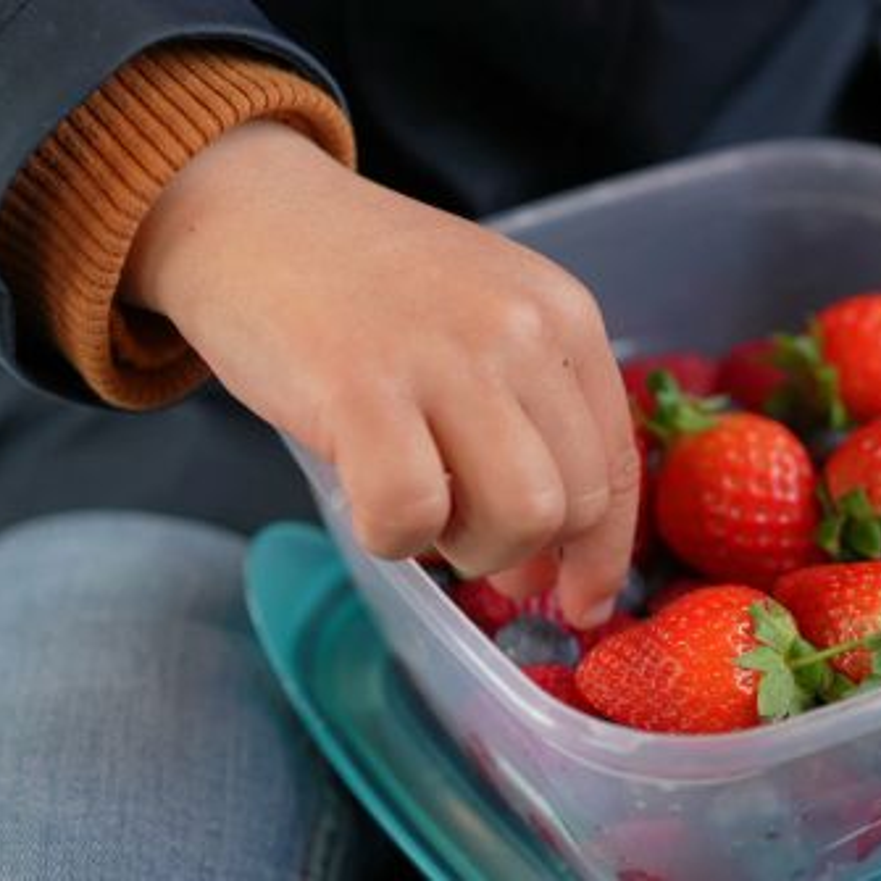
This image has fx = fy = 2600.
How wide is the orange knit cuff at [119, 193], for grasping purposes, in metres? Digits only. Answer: 0.060
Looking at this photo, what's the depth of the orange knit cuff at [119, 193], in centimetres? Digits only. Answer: 44.6
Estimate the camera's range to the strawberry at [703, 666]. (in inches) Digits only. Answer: 17.1
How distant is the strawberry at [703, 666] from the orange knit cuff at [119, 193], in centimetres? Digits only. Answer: 12.9
